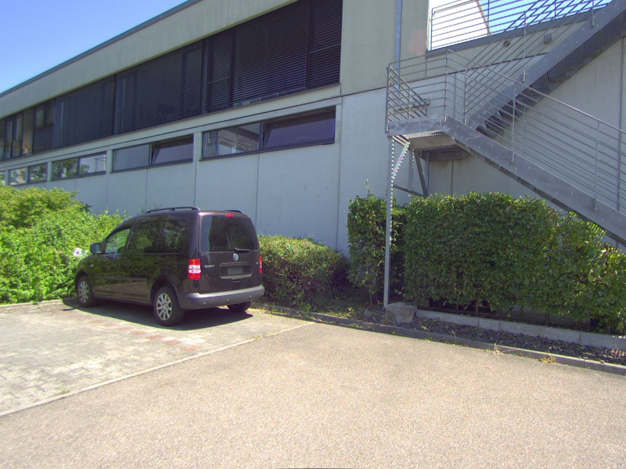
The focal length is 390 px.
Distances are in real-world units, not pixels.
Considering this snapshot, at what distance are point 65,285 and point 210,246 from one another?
4.72 m

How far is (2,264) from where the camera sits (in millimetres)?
7744

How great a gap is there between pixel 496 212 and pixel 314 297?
3484mm

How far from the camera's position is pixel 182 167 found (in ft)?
44.3

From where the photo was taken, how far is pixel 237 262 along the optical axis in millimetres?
6515

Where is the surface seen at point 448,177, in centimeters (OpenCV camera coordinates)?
(295, -119, 837)

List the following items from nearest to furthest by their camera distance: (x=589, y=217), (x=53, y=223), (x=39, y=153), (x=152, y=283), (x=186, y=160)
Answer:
(x=589, y=217) → (x=152, y=283) → (x=53, y=223) → (x=186, y=160) → (x=39, y=153)

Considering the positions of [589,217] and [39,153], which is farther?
[39,153]

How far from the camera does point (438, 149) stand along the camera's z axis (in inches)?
334

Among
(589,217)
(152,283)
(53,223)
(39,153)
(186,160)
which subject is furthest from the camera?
(39,153)

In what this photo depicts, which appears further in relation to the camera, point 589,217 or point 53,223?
point 53,223

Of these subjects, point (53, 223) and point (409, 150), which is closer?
point (409, 150)

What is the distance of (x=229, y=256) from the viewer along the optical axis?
251 inches

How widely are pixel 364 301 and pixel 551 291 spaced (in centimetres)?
310

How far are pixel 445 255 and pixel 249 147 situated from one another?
7.52 metres

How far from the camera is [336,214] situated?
32.6ft

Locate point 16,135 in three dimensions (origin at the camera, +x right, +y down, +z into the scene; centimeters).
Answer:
(-1732, -558, 2283)

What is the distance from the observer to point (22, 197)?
1371 cm

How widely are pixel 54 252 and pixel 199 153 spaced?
19.3ft

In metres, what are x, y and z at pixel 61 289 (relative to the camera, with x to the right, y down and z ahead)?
(-5.39, 1.13, 8.35)

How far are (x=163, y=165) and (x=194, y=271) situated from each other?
31.2 feet

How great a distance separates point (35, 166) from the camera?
2182 centimetres

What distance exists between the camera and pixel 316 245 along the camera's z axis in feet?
27.0
